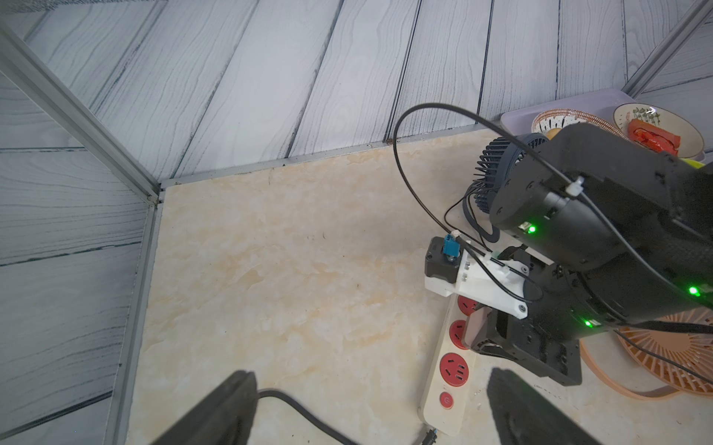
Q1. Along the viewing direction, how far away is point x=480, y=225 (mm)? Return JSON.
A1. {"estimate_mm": 458}

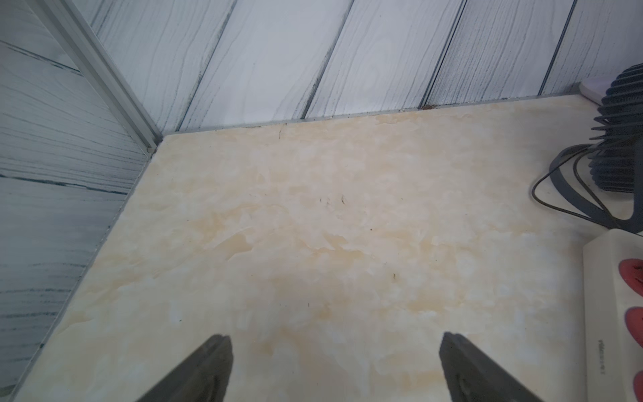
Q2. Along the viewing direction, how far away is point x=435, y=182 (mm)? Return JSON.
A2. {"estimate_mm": 295}

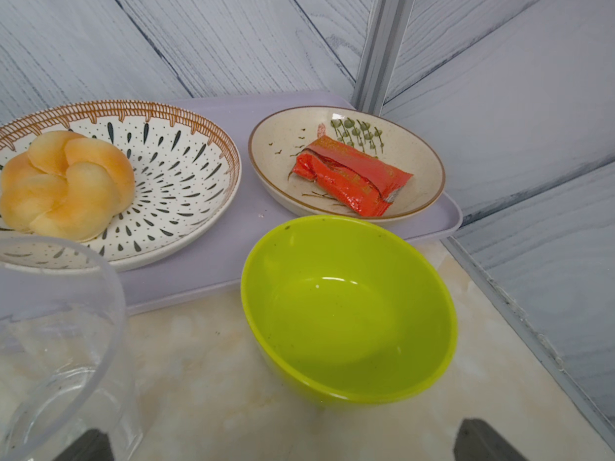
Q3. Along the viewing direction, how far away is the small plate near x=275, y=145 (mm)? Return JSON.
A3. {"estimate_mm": 334}

